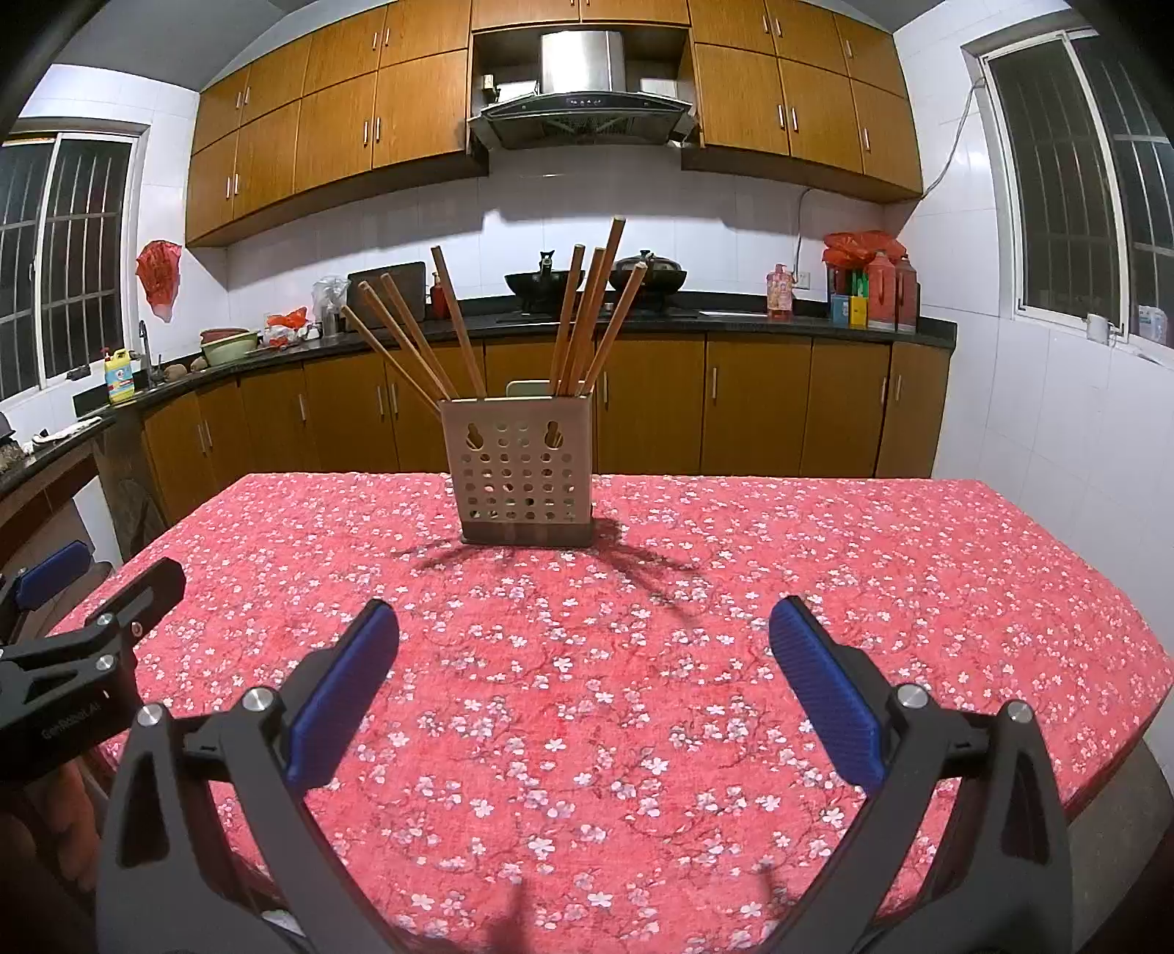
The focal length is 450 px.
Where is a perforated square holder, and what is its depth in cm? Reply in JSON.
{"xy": [519, 455], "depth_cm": 38.8}
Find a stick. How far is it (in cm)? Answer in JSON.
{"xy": [438, 256], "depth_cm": 29.4}
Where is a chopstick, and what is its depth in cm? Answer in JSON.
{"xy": [617, 316], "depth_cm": 31.6}
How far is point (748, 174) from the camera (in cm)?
165.1
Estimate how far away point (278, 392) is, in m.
1.506
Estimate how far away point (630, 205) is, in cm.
176.8
